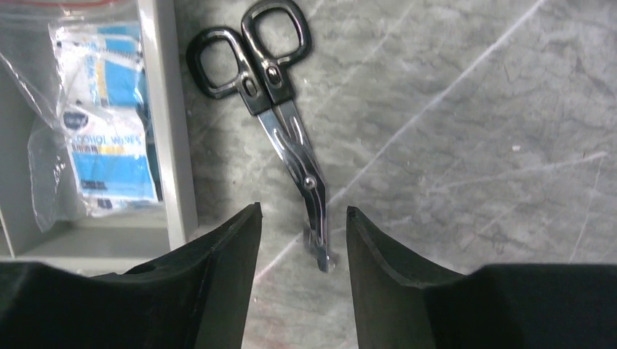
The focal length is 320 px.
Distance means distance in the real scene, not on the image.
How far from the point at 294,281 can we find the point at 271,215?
0.04 meters

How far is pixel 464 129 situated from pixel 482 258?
78mm

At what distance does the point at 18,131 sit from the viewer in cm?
15.1

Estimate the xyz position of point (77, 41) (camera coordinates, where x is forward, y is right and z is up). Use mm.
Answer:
(151, -115, 64)

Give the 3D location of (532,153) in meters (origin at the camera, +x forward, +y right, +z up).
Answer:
(0.166, 0.116, 0.010)

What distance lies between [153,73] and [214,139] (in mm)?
48

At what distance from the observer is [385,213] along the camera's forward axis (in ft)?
0.58

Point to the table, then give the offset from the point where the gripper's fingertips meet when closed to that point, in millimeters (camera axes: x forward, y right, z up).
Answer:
(474, 109), offset (12, 88, 51)

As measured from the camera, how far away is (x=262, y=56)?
15.6 cm

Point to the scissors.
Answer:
(287, 139)

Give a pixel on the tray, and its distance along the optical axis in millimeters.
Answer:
(171,131), 140 millimeters

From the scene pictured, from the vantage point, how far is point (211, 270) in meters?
0.08

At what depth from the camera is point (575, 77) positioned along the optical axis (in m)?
0.15

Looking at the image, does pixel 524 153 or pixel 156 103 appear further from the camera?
pixel 524 153

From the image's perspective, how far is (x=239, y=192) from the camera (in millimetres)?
178

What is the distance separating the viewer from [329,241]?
7.25 inches

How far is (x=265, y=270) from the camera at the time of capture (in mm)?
191

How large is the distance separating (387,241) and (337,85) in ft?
0.30

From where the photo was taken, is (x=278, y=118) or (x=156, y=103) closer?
(x=156, y=103)

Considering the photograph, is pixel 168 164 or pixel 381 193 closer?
pixel 168 164
